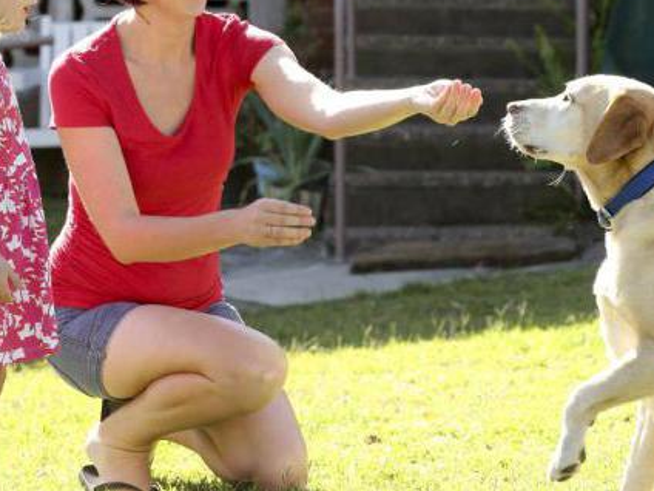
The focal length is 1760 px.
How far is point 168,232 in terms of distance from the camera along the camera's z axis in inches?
163

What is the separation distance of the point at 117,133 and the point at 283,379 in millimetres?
757

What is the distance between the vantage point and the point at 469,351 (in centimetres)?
656

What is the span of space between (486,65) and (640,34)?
3.57 ft

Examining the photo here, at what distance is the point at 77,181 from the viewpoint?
438cm

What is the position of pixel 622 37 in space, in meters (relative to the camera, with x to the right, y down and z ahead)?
(1.58, -1.11, 9.37)

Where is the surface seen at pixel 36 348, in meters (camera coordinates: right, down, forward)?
(-0.68, 0.24, 4.14)

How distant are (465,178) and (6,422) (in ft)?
13.9

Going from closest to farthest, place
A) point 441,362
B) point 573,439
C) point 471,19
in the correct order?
point 573,439 → point 441,362 → point 471,19

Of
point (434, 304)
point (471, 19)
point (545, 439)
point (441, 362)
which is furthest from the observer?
point (471, 19)

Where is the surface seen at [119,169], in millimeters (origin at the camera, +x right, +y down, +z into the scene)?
(-504, -186, 4314)

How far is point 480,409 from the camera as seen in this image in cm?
562

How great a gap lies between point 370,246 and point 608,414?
4.02 meters

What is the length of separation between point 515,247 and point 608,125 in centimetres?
477

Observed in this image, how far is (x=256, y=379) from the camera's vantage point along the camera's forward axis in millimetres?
4496

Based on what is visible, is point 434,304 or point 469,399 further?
point 434,304

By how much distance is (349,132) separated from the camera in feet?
14.1

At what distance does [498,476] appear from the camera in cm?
475

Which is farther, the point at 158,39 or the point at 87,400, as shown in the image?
the point at 87,400

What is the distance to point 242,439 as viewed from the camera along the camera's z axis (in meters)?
4.66

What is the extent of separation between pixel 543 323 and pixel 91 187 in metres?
3.05

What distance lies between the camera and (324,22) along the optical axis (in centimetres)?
1108

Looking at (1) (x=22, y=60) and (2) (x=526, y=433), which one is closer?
(2) (x=526, y=433)
